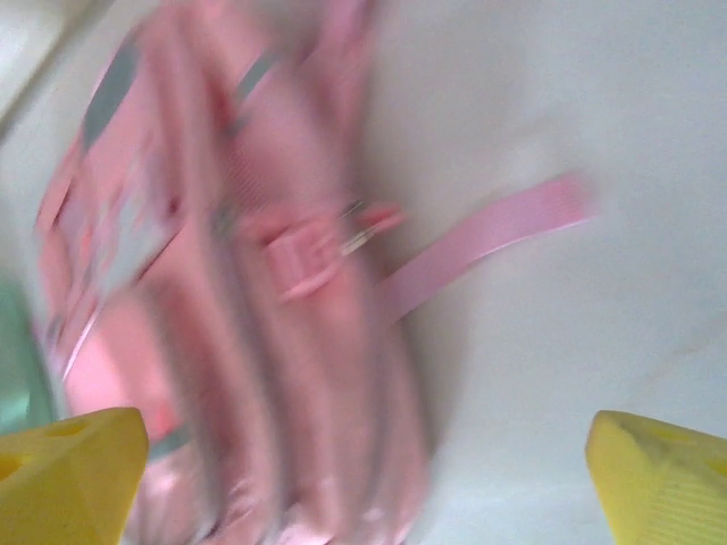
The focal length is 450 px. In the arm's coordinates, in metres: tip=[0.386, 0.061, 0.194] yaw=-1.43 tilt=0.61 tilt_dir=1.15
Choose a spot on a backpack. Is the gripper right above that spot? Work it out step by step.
Backpack: at (253, 345)
Spot straight below the gripper: (532, 292)
Error right in the image ≈ -0.114 m
Error up in the image ≈ -0.023 m
Image right, in the arm's axes = (cos(yaw), sin(yaw)) = (cos(-1.43), sin(-1.43)) = (0.140, -0.990)
Image up, in the arm's axes = (-sin(yaw), cos(yaw)) = (0.990, 0.140)
Move = error right × image right + error up × image up = -0.114 × (0.140, -0.990) + (-0.023) × (0.990, 0.140) = (-0.039, 0.110) m
New position = tip + move = (0.386, 0.061) + (-0.039, 0.110) = (0.347, 0.171) m
Length of the move = √((-0.039)² + 0.110²) = 0.117 m
Lined up (within 0.02 m)? 0.117 ≥ 0.02, so no
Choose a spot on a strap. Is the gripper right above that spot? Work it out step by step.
Strap: at (551, 207)
Spot straight below the gripper: (532, 292)
Error right in the image ≈ 0.007 m
Error up in the image ≈ 0.048 m
Image right, in the arm's axes = (cos(yaw), sin(yaw)) = (cos(-1.43), sin(-1.43)) = (0.140, -0.990)
Image up, in the arm's axes = (-sin(yaw), cos(yaw)) = (0.990, 0.140)
Move = error right × image right + error up × image up = 0.007 × (0.140, -0.990) + 0.048 × (0.990, 0.140) = (0.049, 0.000) m
New position = tip + move = (0.386, 0.061) + (0.049, 0.000) = (0.435, 0.061) m
Length of the move = √(0.049² + 0.000²) = 0.049 m
Lined up (within 0.02 m)? 0.049 ≥ 0.02, so no
